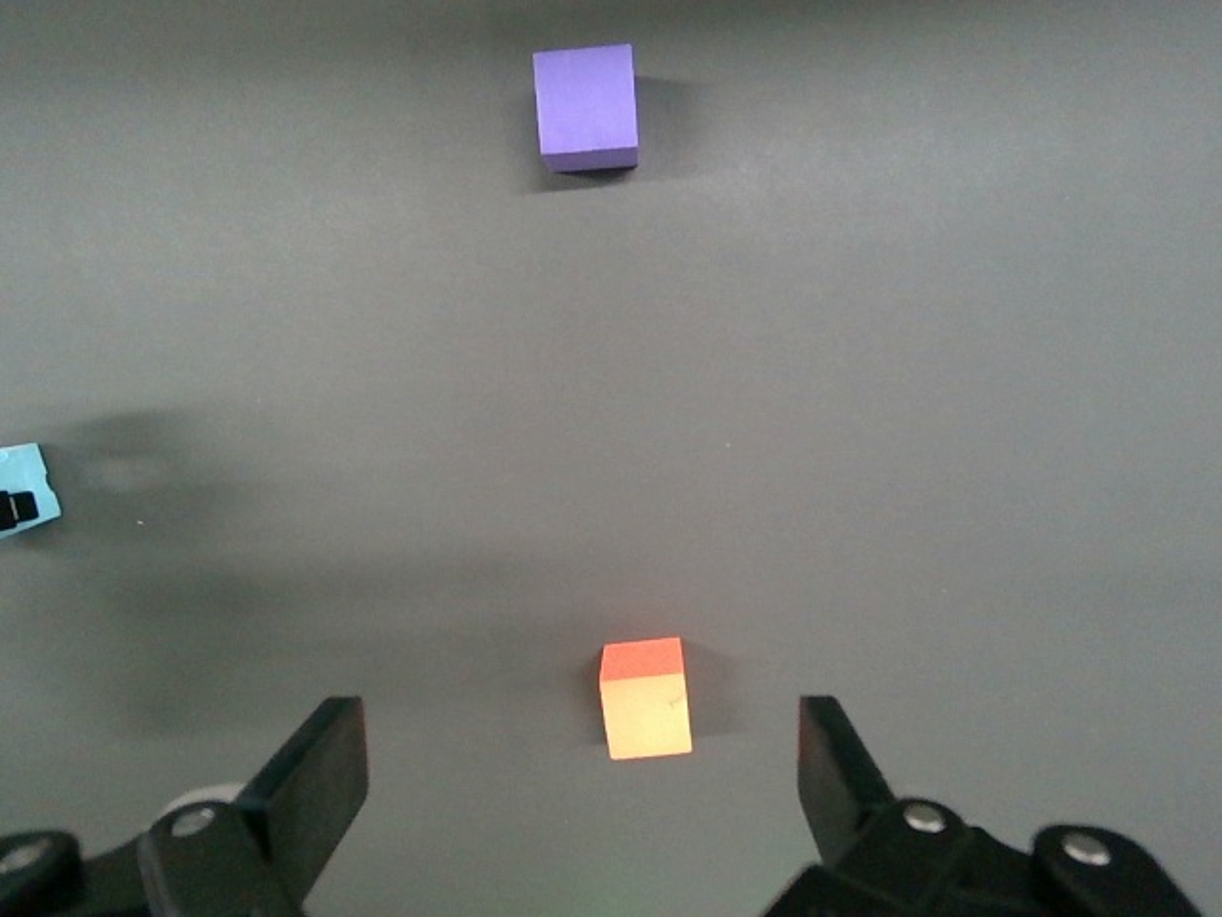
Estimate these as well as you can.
To set a cup down right next to the blue block near [23, 469], which side of the image should it go on, right or left? Format: JSON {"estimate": "left"}
To put the blue block near [23, 469] on the opposite side of the orange block near [642, 686] in the camera's view, should it be moved left or right? Format: JSON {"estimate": "right"}
